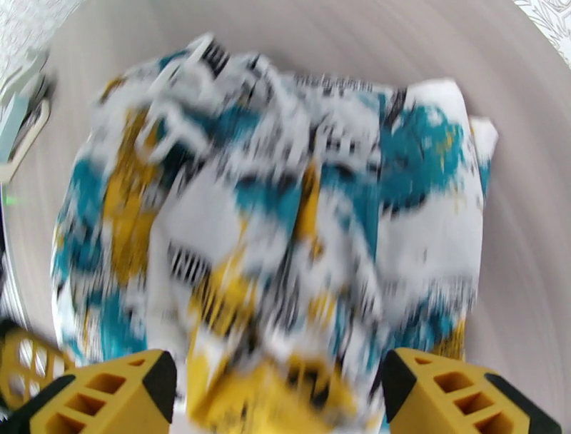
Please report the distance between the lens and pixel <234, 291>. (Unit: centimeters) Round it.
12
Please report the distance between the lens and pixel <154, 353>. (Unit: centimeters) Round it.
8
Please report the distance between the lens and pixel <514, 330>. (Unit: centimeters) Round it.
15
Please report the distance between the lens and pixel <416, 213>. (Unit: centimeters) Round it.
16
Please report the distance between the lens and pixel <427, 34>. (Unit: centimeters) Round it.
18
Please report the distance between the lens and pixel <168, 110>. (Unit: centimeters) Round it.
16
